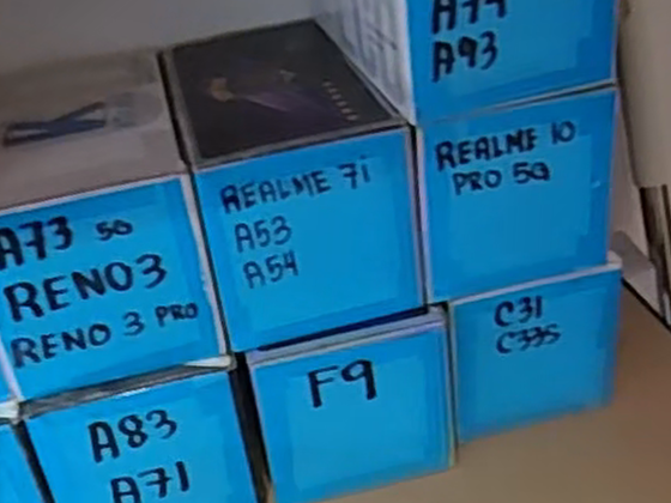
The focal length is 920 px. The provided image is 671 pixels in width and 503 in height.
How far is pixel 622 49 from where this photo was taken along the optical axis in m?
0.580

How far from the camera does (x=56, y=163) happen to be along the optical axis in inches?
15.90

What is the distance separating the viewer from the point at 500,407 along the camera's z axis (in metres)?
0.489

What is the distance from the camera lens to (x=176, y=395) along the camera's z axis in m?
0.422

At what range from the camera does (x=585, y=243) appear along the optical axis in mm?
446

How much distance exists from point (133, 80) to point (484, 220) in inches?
7.89

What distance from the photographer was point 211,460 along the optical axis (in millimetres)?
444

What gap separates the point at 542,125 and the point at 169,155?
0.543ft

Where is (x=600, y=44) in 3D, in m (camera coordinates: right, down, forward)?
(0.115, -0.089, 0.396)

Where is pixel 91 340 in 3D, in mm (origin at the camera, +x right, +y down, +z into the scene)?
(-108, 40, 408)

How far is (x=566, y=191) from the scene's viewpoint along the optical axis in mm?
428

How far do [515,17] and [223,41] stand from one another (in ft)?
0.672

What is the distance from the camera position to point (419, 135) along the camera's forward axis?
39.8 centimetres

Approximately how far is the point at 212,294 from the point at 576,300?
0.607 feet

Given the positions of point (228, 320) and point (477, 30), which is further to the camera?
point (228, 320)

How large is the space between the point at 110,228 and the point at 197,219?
0.036 metres

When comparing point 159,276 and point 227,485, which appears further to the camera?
point 227,485

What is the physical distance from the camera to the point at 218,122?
0.427 meters

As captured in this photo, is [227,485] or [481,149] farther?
[227,485]

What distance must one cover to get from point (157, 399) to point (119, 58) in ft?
0.688

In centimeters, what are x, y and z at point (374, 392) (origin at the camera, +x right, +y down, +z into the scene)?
(1.9, 6.8, 44.3)
